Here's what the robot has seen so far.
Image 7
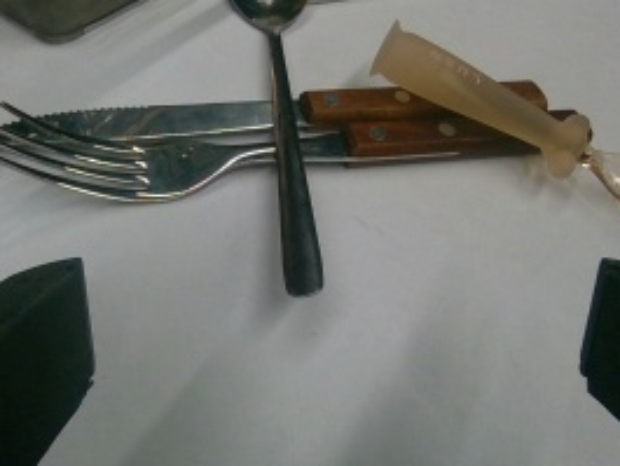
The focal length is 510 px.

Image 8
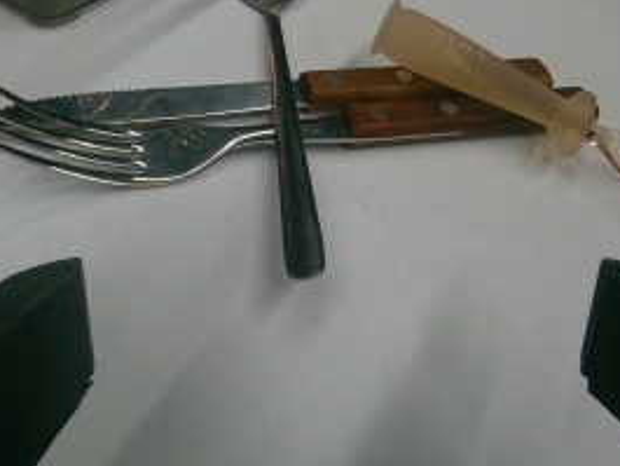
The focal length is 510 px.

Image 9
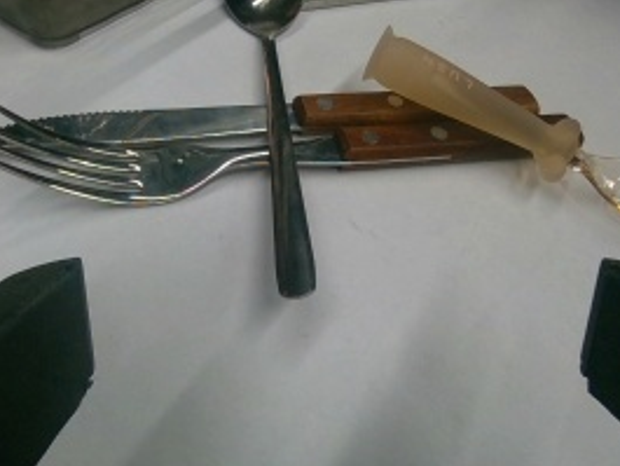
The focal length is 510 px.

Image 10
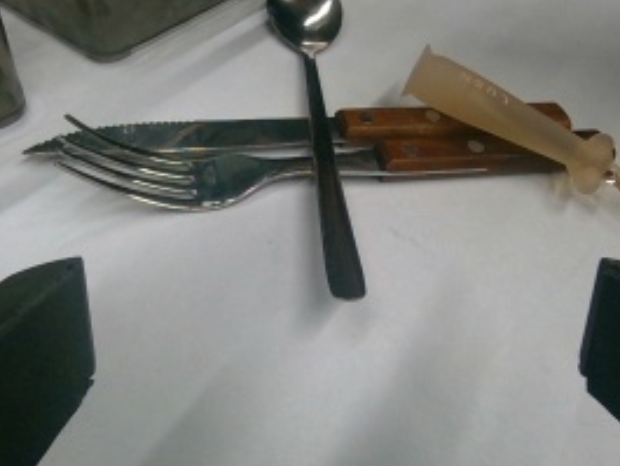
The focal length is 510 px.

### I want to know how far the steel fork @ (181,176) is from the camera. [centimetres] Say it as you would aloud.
seventeen centimetres

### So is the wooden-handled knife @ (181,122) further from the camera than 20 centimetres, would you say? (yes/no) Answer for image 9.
no

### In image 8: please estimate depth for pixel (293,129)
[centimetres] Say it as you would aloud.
sixteen centimetres

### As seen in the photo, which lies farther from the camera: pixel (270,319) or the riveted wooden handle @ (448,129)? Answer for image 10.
the riveted wooden handle @ (448,129)

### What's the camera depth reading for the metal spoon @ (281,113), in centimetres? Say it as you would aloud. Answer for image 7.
seventeen centimetres

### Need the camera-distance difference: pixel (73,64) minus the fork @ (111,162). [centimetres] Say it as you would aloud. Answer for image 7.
three centimetres

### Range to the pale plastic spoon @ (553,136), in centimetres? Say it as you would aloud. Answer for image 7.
eighteen centimetres

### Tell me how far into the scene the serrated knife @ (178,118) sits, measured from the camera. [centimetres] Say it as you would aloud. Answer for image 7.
seventeen centimetres

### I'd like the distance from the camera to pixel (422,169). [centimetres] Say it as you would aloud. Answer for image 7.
eighteen centimetres

